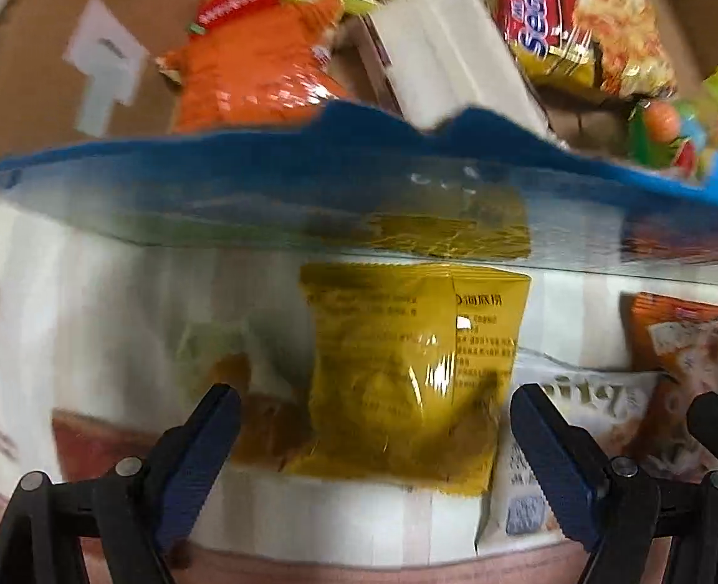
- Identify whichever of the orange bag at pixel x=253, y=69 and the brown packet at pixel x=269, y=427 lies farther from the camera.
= brown packet
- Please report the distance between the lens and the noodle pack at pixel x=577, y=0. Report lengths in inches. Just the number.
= 4.3
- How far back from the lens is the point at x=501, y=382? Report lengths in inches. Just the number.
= 4.9
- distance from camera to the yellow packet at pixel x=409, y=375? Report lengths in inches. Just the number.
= 4.9
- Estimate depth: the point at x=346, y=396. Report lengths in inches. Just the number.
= 5.0
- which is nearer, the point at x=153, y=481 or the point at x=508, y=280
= point at x=153, y=481
